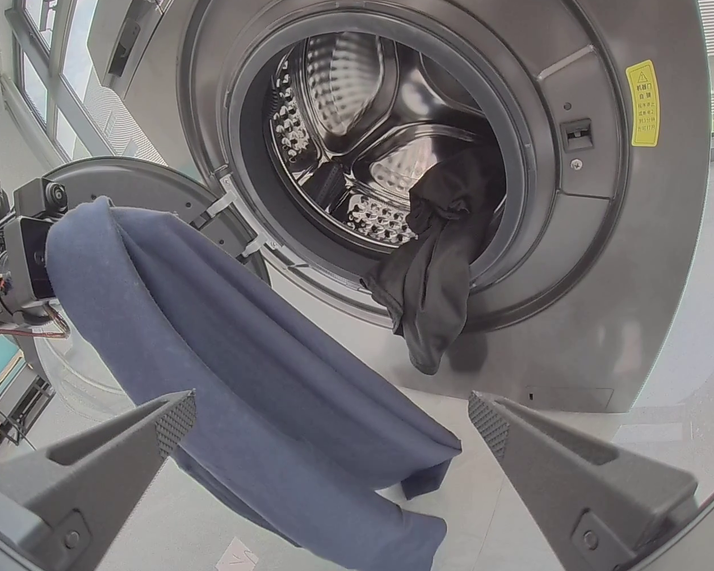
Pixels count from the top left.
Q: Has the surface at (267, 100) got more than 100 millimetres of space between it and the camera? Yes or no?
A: Yes.
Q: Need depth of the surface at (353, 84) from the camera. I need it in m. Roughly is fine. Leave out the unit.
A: 0.44
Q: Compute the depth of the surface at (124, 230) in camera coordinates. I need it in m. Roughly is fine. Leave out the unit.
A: 0.13
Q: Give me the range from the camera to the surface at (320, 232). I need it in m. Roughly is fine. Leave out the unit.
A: 0.42
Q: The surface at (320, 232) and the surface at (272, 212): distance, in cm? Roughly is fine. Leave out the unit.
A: 8
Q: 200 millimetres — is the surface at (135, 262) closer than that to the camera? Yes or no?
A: Yes.
